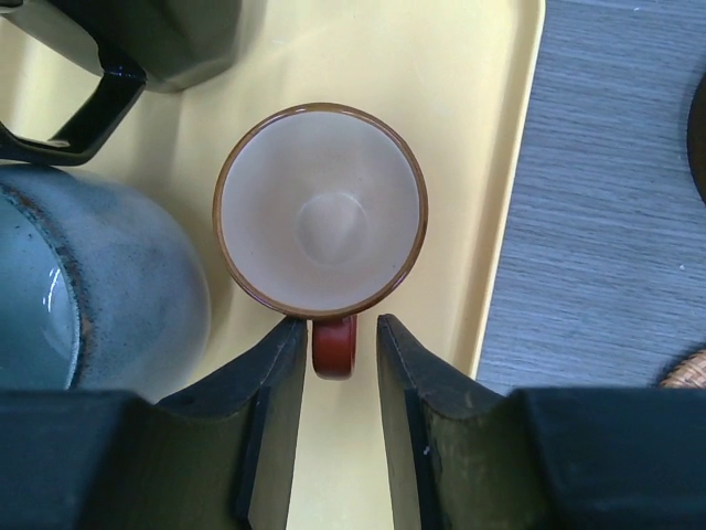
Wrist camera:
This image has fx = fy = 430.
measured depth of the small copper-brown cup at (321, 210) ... 14.1 cm
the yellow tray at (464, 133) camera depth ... 17.8 cm
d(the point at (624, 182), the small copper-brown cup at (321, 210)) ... 13.1 cm
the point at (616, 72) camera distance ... 18.0 cm
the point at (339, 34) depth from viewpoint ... 18.1 cm
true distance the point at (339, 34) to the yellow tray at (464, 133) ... 6.7 cm
